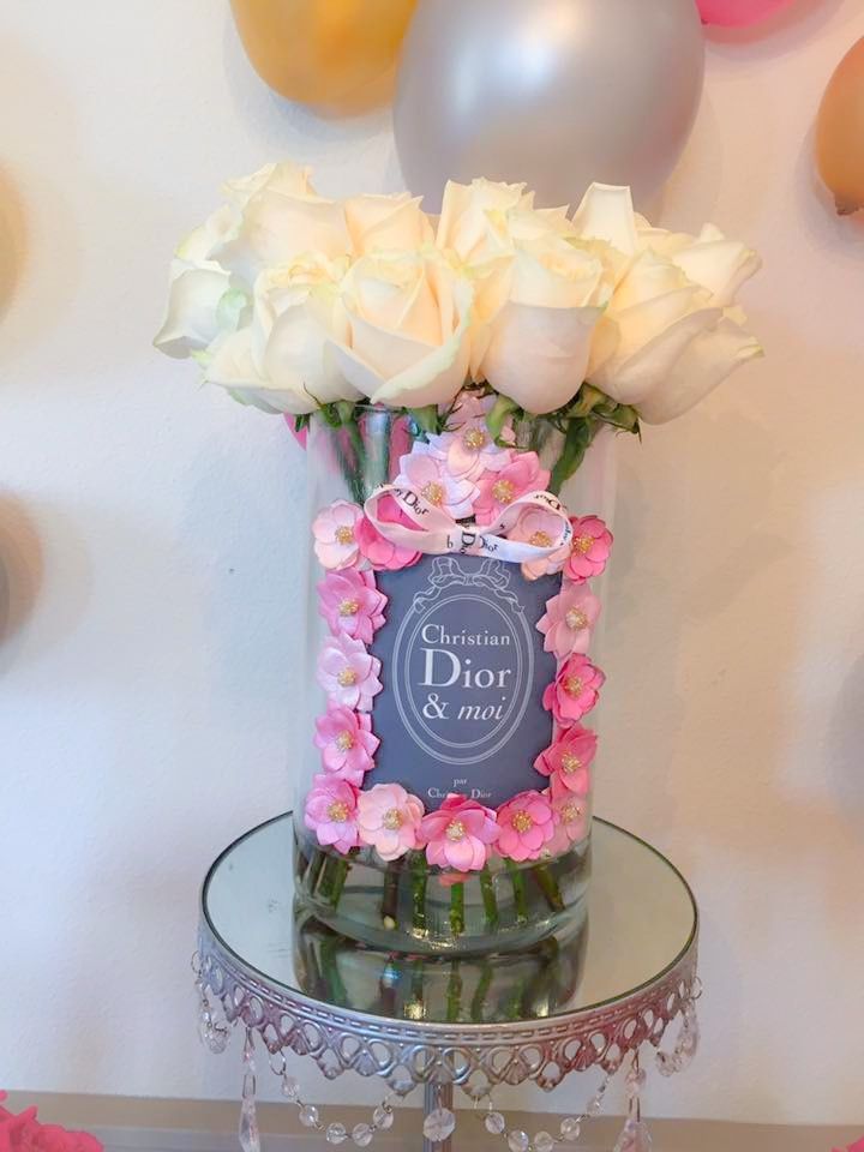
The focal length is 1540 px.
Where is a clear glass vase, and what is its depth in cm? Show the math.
Pixel: (414, 709)
Edge pixels: (409, 417), (443, 954)
Size in pixels = √((443 − 409)² + (954 − 417)²) = 538 px
Actual size ≈ 25.3 cm
Depth = focal length × actual size ÷ size in pixels = 1540 × 25.3 ÷ 538 = 72.4 cm
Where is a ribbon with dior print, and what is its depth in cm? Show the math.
Pixel: (469, 534)
Edge pixels: (366, 515), (570, 537)
Size in pixels = √((570 − 366)² + (537 − 515)²) = 205 px
Actual size ≈ 9.3 cm
Depth = focal length × actual size ÷ size in pixels = 1540 × 9.3 ÷ 205 = 69.9 cm
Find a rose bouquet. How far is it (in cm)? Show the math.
Pixel: (450, 513)
Edge pixels: (450, 945), (456, 189)
Size in pixels = √((456 − 450)² + (945 − 189)²) = 756 px
Actual size ≈ 34.8 cm
Depth = focal length × actual size ÷ size in pixels = 1540 × 34.8 ÷ 756 = 70.9 cm
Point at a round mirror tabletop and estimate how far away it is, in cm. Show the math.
Pixel: (453, 990)
Edge pixels: (201, 947), (694, 954)
Size in pixels = √((694 − 201)² + (954 − 947)²) = 493 px
Actual size ≈ 23.4 cm
Depth = focal length × actual size ÷ size in pixels = 1540 × 23.4 ÷ 493 = 73.1 cm
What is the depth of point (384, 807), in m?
0.719
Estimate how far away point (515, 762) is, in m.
0.724
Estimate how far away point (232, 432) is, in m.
0.930
